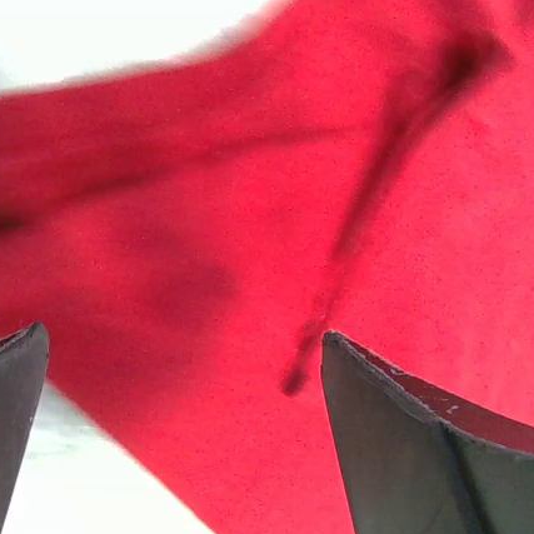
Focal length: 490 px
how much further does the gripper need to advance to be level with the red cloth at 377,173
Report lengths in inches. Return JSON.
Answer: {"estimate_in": 4}
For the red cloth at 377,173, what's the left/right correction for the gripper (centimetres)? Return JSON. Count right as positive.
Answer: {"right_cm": 8}
